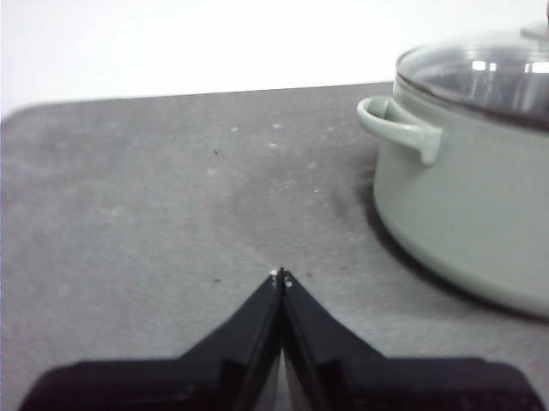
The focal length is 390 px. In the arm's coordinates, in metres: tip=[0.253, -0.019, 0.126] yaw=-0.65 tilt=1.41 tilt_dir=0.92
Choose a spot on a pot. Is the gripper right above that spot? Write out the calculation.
Pot: pixel (467, 206)
Going straight down, the gripper lands: below the picture
Gap right in the picture ≈ 0.116 m
Gap up in the picture ≈ 0.110 m
Picture right, in the arm's axes = (cos(yaw), sin(yaw)) = (cos(-0.65), sin(-0.65)) = (0.796, -0.605)
Picture up, in the arm's axes = (-sin(yaw), cos(yaw)) = (0.605, 0.796)
Move = gap right × picture right + gap up × picture up = 0.116 × (0.796, -0.605) + 0.110 × (0.605, 0.796) = (0.159, 0.017) m
New position = tip + move = (0.253, -0.019) + (0.159, 0.017) = (0.412, -0.002) m
Length of the move = √(0.159² + 0.017²) = 0.160 m
Lined up (within 0.02 m)? 0.160 ≥ 0.02, so no
